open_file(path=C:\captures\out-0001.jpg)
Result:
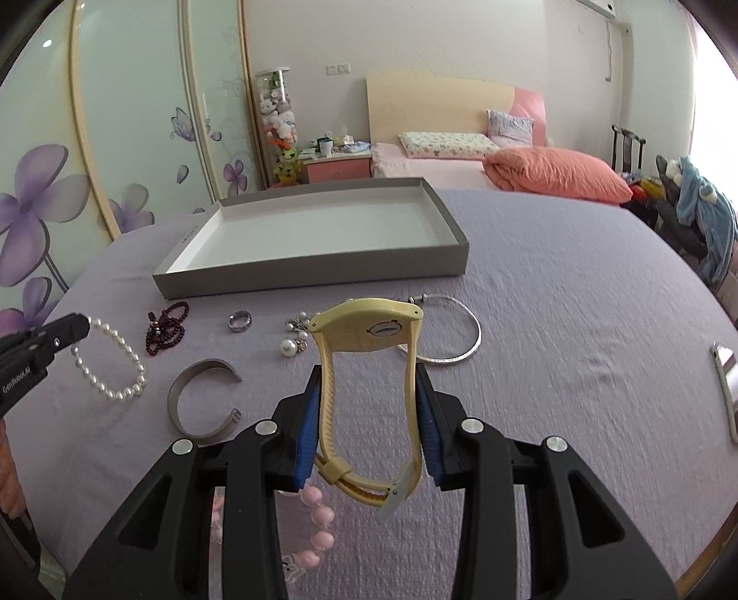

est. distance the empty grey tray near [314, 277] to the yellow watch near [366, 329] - 15.1 cm.
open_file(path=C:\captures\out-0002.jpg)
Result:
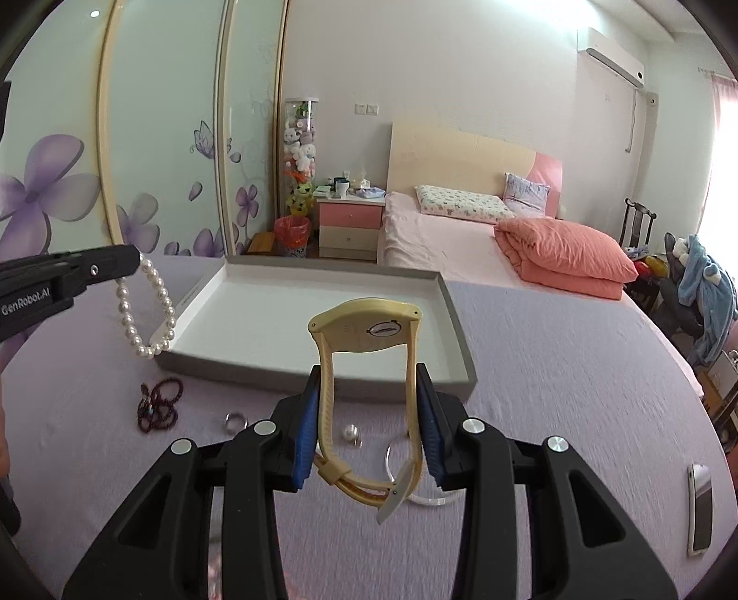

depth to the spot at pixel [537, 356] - 31.5 cm.
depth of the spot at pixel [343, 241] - 203.8 cm.
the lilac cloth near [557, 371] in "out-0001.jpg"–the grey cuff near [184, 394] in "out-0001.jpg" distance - 28.5 cm.
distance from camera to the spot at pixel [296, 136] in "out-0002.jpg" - 175.8 cm.
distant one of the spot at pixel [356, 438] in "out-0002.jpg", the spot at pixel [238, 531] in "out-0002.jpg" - The spot at pixel [356, 438] in "out-0002.jpg".
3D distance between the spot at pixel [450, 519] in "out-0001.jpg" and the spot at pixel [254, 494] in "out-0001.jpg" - 12.1 cm.
